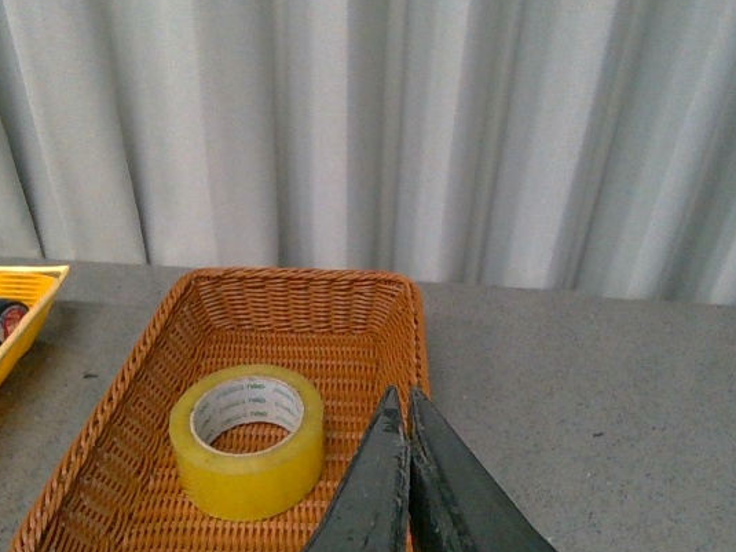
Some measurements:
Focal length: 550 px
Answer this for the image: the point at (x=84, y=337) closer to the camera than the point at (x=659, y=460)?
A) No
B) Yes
A)
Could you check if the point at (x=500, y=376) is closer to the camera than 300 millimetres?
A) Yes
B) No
B)
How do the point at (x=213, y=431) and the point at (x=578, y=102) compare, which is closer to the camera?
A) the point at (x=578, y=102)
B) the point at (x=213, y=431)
B)
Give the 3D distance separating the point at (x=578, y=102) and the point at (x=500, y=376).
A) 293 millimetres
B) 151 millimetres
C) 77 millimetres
A)
